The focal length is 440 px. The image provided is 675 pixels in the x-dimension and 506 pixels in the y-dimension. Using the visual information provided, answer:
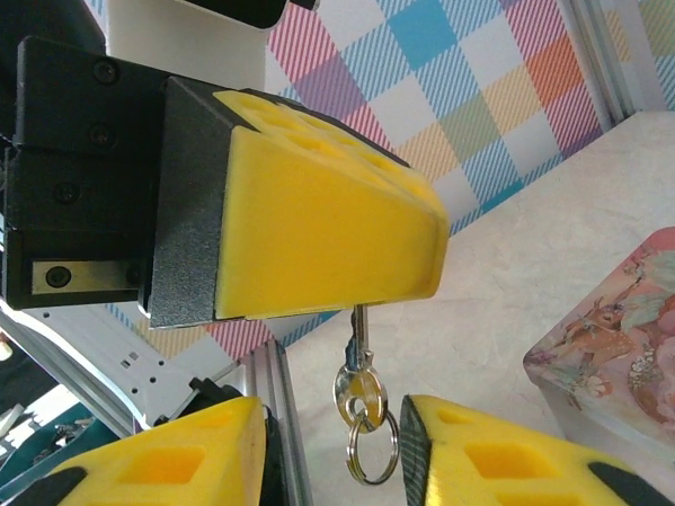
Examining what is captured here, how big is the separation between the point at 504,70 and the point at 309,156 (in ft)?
2.541

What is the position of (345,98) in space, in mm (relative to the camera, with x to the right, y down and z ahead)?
(12, -243, 696)

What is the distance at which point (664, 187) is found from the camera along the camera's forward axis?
54.4 cm

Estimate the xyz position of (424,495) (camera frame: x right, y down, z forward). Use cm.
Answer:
(1.4, 4.0, 7.2)

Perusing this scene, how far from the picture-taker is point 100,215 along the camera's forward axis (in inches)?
4.42

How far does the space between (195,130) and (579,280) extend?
508 millimetres

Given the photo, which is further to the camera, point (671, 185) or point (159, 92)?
point (671, 185)

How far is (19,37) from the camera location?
15.2 centimetres

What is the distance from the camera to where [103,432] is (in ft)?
2.431

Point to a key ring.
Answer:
(373, 444)

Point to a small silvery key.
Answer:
[360,338]

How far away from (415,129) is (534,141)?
0.742 ft

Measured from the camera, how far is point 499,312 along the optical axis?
0.522m

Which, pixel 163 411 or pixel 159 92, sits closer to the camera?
pixel 159 92

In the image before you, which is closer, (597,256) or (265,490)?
(265,490)

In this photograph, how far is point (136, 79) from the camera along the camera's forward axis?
0.109 metres

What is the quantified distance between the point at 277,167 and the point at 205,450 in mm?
47

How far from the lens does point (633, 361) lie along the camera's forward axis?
11.30 inches

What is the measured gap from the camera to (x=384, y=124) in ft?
2.365
